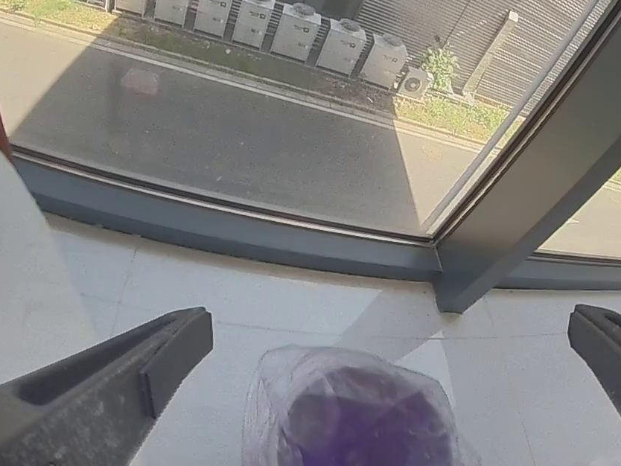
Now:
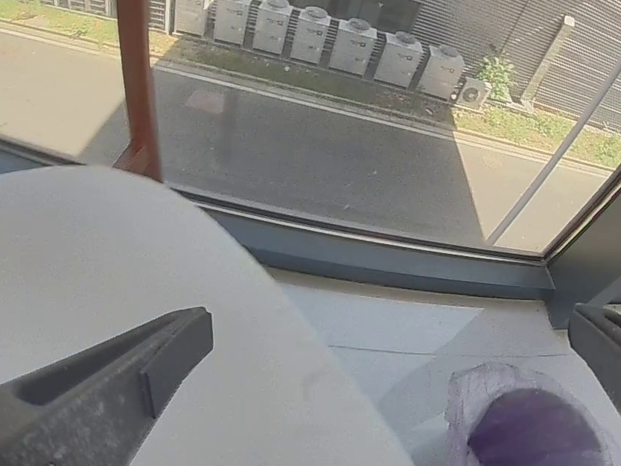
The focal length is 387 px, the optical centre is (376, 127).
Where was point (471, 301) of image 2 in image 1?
[354, 280]
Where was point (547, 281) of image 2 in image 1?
[435, 262]
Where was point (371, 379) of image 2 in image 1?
[239, 356]
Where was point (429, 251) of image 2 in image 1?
[309, 228]
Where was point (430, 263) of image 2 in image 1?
[309, 241]
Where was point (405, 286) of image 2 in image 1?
[284, 264]
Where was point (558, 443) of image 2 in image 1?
[407, 431]
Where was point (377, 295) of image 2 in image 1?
[253, 272]
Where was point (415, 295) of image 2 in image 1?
[293, 272]
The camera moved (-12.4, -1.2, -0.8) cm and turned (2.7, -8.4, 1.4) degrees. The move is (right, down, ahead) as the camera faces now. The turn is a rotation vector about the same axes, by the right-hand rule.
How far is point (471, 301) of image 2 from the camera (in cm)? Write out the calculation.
In image 1: (354, 280)
Lens distortion: too large to triangulate
Estimated depth ≈ 75.3 cm
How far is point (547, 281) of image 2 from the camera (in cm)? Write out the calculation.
In image 1: (435, 262)
Lens distortion: too large to triangulate
Estimated depth ≈ 78.3 cm
